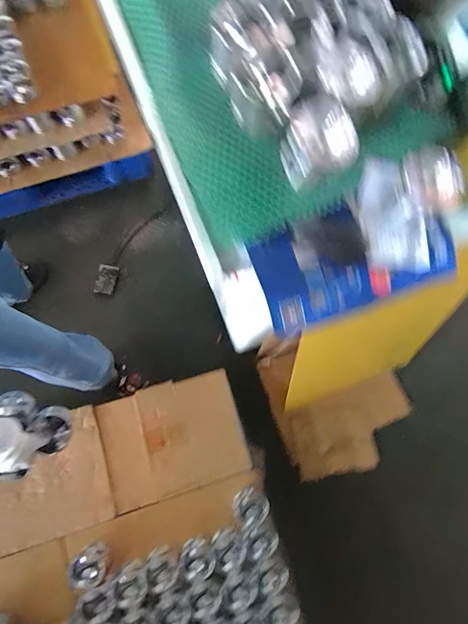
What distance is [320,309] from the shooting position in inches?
18.65

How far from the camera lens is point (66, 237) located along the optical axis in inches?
45.47

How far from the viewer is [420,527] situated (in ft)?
6.57

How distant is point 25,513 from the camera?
0.86 metres

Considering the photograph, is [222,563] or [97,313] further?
[97,313]

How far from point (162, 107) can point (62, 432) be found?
0.62 meters

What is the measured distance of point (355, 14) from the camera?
0.47 meters

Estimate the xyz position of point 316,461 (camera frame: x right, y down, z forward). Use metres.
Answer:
(0.264, 0.476, 1.062)

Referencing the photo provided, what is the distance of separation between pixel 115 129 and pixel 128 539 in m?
1.20

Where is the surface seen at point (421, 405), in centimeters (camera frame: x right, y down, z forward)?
(115.8, 57.5, 205.8)

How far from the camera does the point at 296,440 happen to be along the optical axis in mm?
1098

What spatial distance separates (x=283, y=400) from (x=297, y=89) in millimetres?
920

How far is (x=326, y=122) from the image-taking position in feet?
1.39

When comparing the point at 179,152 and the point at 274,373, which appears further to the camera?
the point at 274,373

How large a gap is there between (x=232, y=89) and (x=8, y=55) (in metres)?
0.87

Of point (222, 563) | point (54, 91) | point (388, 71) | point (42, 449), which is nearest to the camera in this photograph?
point (388, 71)

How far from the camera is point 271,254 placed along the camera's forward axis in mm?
470

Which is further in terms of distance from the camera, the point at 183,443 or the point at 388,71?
the point at 183,443

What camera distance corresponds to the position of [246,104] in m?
0.47

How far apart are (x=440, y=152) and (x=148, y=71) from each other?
18.39 inches

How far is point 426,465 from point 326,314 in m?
2.07

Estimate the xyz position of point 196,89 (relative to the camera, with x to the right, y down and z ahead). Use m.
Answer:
(-0.057, -0.334, 0.500)

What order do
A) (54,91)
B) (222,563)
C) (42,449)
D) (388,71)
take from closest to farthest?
(388,71) < (42,449) < (222,563) < (54,91)
